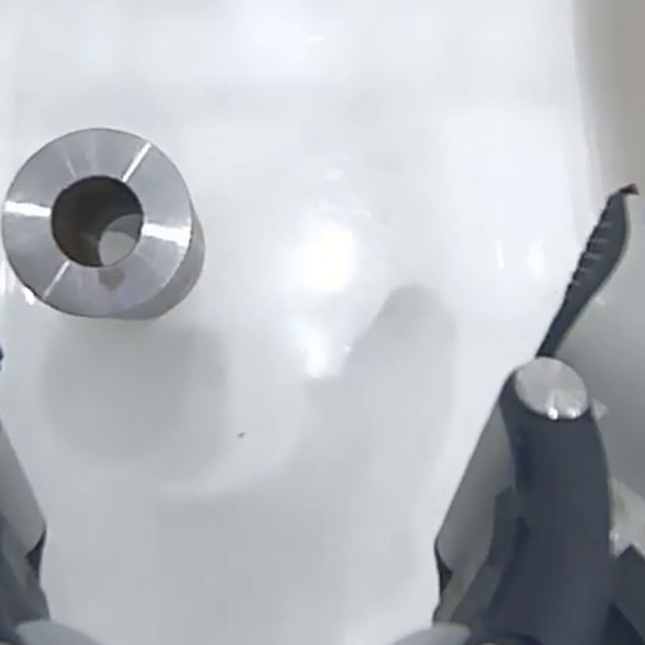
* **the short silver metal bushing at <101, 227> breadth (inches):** 1.5
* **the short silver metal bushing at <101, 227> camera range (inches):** 5.8
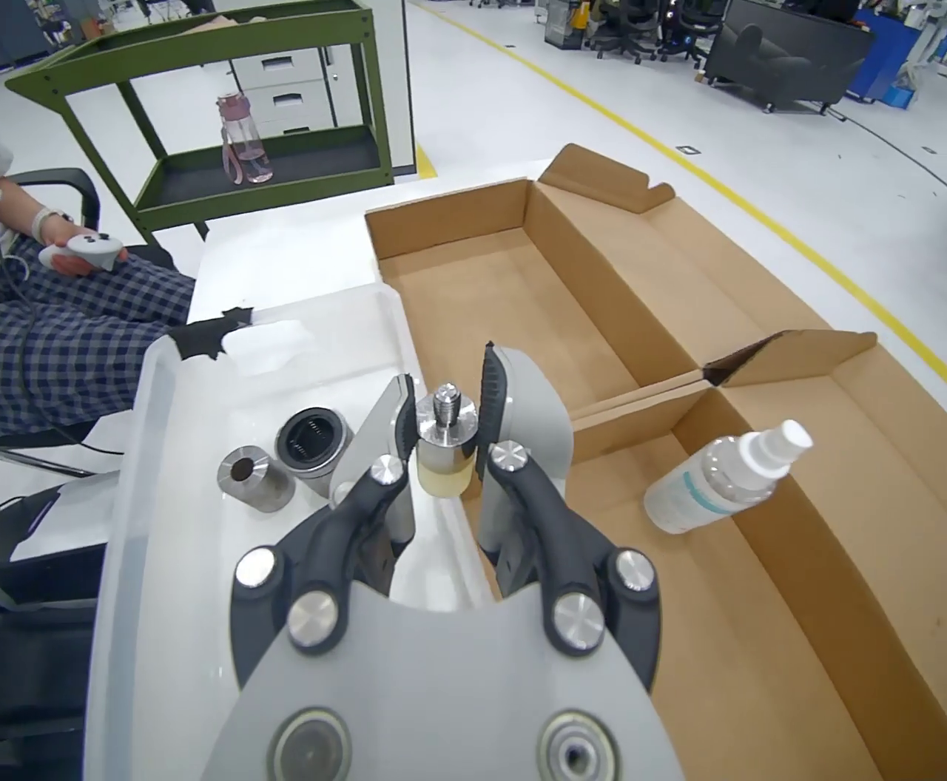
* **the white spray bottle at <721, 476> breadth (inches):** 1.6
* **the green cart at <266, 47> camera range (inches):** 25.7
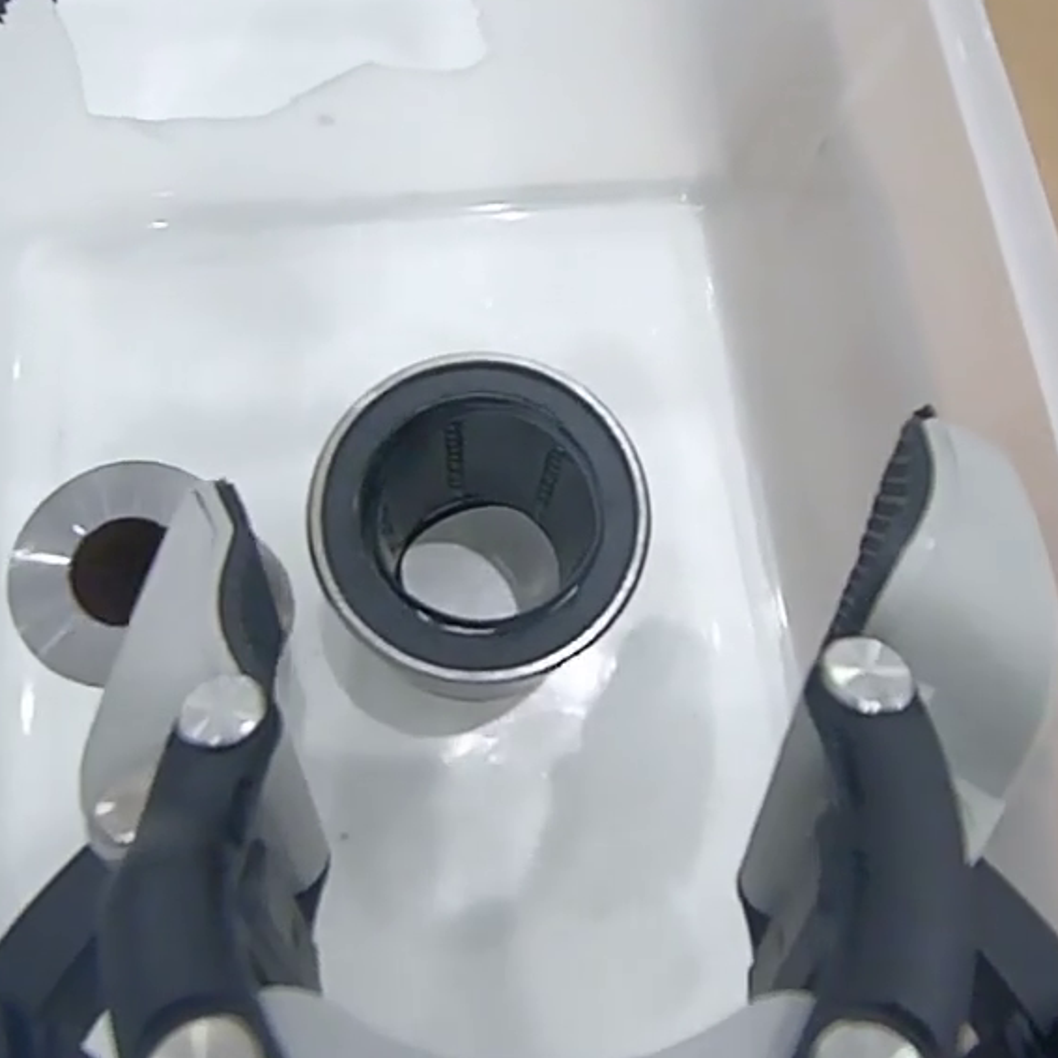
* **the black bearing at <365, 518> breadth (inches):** 2.0
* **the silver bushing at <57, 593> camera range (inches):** 5.7
